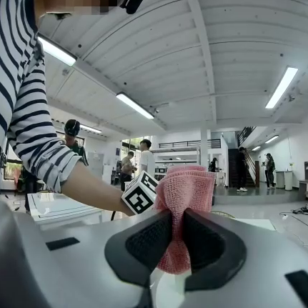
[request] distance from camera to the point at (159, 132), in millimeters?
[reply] Approx. 4292 millimeters.
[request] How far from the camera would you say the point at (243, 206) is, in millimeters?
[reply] Approx. 2258 millimeters.
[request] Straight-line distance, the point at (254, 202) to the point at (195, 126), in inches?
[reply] Approx. 126.3 inches.
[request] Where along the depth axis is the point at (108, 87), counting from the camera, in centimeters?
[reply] Approx. 199.5 centimeters.
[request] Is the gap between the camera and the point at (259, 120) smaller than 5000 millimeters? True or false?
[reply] True.
